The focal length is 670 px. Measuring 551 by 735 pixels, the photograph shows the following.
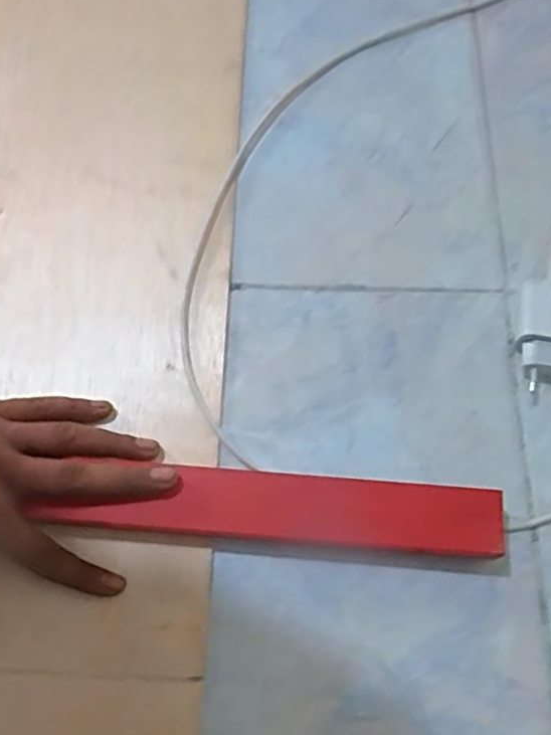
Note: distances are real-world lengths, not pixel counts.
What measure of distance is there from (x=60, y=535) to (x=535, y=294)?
13.72 inches

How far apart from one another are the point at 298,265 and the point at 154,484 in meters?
0.19

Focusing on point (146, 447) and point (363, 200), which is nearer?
point (146, 447)

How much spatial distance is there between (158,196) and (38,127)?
12.3 centimetres

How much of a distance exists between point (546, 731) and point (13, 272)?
45.5cm

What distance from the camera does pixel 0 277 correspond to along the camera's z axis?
48.3 cm

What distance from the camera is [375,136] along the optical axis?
21.06 inches

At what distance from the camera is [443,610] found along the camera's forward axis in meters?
0.40

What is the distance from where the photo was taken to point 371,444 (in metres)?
0.44

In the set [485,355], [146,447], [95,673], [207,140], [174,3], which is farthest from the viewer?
[174,3]

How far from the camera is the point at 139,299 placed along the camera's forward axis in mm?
472

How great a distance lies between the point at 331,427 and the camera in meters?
0.45

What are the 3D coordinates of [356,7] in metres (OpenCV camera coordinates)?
(0.066, -0.297, 0.583)

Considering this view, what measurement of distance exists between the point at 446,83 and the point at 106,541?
1.428 ft

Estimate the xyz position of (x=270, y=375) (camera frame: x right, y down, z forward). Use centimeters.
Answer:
(-0.3, 0.6, 46.1)

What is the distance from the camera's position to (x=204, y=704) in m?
0.37

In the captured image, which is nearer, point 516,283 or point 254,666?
point 254,666

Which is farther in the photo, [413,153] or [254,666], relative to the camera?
[413,153]

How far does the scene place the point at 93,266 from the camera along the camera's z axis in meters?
0.48

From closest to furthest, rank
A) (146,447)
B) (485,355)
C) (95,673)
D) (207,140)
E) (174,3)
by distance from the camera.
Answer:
(95,673)
(146,447)
(485,355)
(207,140)
(174,3)

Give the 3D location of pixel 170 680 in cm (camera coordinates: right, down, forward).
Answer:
(-6.1, 18.1, 37.5)

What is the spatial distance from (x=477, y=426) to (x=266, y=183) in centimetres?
23.1

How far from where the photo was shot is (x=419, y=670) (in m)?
0.39
